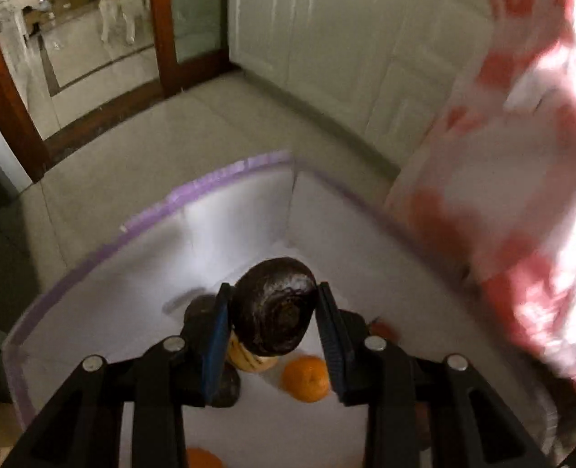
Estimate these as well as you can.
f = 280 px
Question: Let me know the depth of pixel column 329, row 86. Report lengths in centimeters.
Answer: Roughly 87.3 cm from the viewpoint.

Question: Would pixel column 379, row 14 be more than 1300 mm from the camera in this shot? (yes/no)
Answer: No

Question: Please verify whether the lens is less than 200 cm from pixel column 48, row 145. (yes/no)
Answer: Yes

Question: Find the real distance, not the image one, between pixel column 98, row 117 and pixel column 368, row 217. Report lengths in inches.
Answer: Just about 52.7 in.

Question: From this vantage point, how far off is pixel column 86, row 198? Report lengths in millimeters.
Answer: About 783 mm from the camera.

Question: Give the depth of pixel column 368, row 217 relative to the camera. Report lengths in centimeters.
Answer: Roughly 17.5 cm from the viewpoint.

